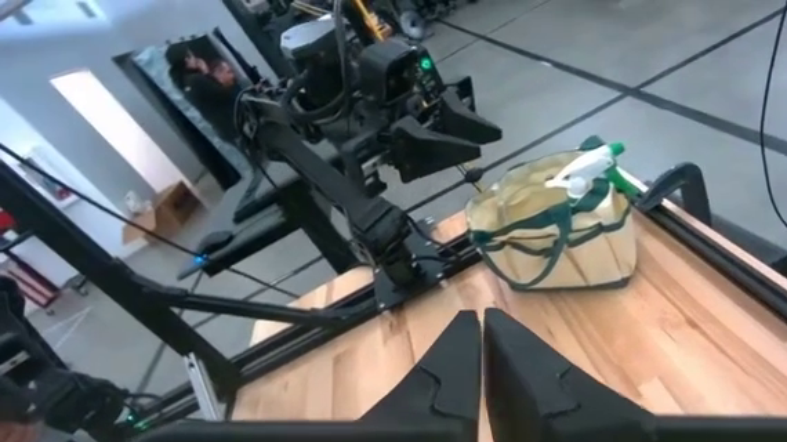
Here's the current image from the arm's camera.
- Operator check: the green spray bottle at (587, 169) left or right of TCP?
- right
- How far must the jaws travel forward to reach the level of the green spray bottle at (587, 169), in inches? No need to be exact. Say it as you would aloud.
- sixteen inches
